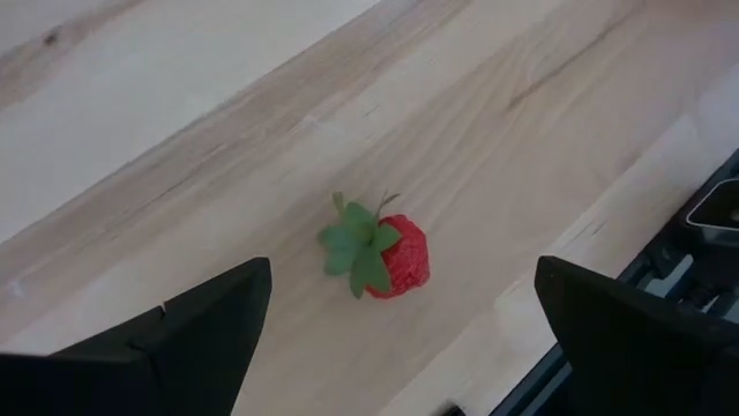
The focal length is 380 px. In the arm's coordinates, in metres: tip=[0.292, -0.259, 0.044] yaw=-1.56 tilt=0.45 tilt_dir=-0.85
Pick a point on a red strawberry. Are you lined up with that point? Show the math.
Red strawberry: pixel (388, 254)
Spot straight below the gripper: (359, 252)
Offset right in the picture ≈ 0.010 m
Offset up in the picture ≈ 0.000 m
Picture right, in the arm's axes = (cos(yaw), sin(yaw)) = (cos(-1.56), sin(-1.56)) = (0.011, -1.000)
Picture up, in the arm's axes = (-sin(yaw), cos(yaw)) = (1.000, 0.011)
Move = offset right × picture right + offset up × picture up = 0.010 × (0.011, -1.000) + 0.000 × (1.000, 0.011) = (0.000, -0.010) m
Goal = tip + move = (0.292, -0.259) + (0.000, -0.010) = (0.292, -0.269) m
Distance to move = √(0.000² + (-0.010)²) = 0.010 m
Lined up (within 0.02 m)? 0.010 < 0.02, so yes
